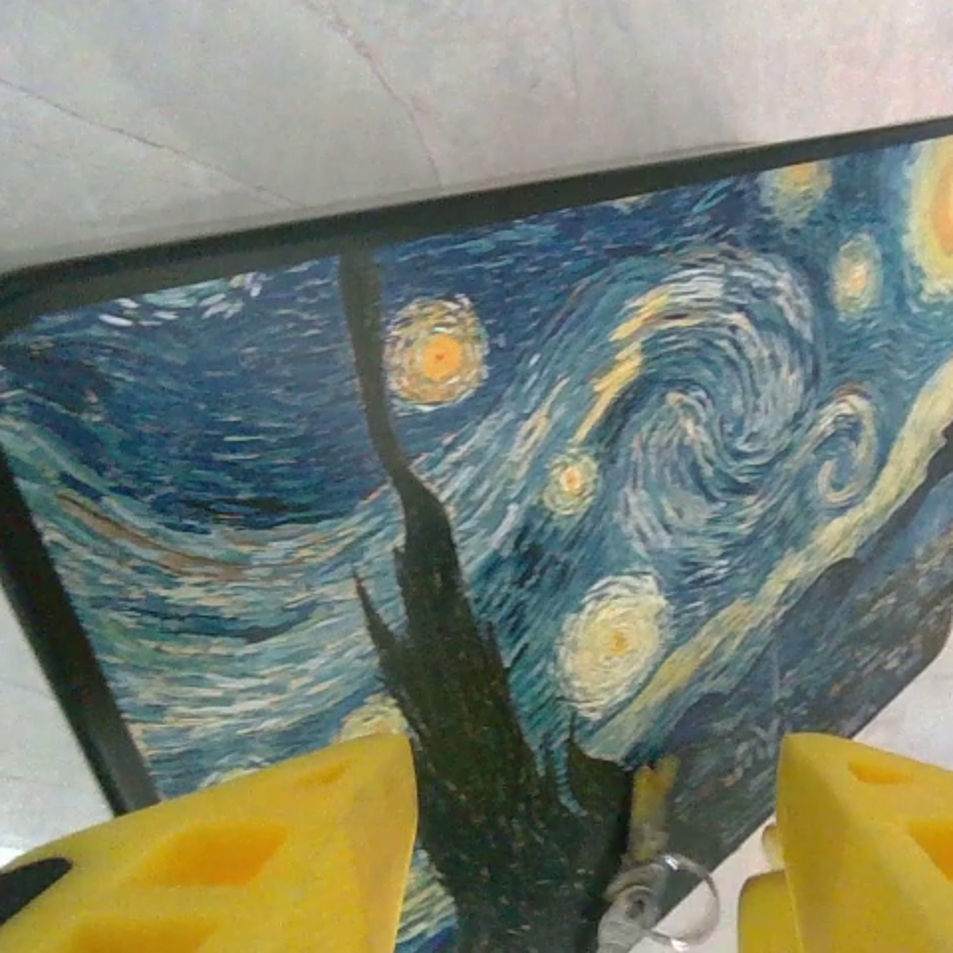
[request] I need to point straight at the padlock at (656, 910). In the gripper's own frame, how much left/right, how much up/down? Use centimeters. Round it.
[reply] Move the gripper 2 centimeters right and 11 centimeters down.
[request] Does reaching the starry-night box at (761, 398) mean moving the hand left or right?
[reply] Looks like right.
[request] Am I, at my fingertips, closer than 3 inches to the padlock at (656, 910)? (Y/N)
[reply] N
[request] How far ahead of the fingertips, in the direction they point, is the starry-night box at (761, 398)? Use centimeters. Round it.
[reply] About 10 centimeters, forward only.
